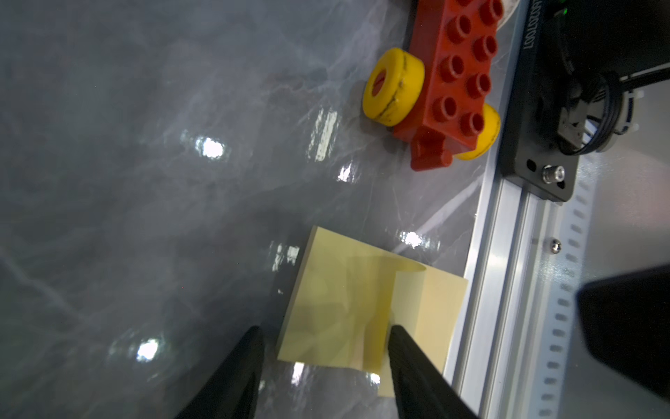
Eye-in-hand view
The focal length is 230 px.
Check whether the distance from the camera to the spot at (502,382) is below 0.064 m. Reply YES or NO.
NO
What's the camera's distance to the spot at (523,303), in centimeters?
16.5
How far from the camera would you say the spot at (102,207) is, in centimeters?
7.9
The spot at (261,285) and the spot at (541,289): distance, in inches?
7.8
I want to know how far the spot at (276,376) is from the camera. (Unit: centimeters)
10.2
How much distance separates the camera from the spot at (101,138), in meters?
0.079
